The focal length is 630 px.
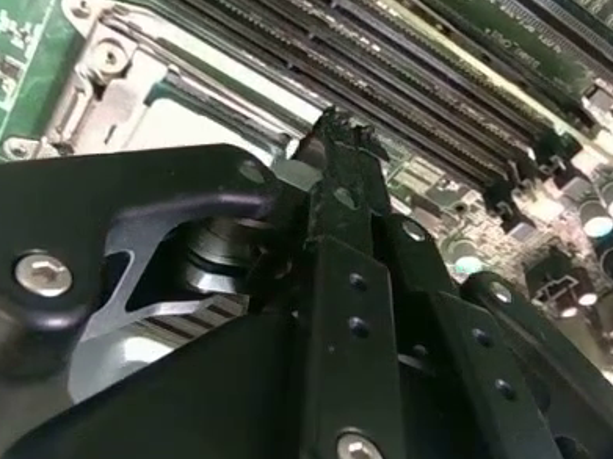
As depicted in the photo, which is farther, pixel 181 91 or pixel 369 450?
pixel 181 91

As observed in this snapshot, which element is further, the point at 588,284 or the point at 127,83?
the point at 588,284

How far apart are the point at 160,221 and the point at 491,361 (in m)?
0.052

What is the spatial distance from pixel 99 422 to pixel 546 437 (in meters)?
0.053

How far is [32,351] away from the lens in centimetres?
6.8

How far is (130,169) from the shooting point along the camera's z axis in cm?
9.4

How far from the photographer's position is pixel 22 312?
2.58 inches

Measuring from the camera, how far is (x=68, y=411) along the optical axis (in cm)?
6.4

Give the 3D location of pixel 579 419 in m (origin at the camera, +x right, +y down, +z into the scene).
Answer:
(0.042, 0.029, 0.097)

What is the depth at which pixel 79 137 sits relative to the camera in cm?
17.9

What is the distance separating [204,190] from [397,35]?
0.082 m

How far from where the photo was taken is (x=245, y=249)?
0.358 feet

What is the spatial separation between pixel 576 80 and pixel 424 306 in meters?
0.099

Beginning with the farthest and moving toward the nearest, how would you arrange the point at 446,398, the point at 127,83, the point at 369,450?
1. the point at 127,83
2. the point at 446,398
3. the point at 369,450

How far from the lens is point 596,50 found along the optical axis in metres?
0.150

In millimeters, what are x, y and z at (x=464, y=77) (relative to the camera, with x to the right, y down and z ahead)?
(42, -40, 163)

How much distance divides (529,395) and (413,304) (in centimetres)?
2.4

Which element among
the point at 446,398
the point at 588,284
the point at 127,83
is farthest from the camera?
the point at 588,284

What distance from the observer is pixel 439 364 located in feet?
0.300

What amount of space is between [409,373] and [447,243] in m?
0.120

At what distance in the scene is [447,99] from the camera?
0.564 ft

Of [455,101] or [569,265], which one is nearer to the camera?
[455,101]

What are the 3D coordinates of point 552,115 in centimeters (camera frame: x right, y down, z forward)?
(6.7, -3.1, 16.9)
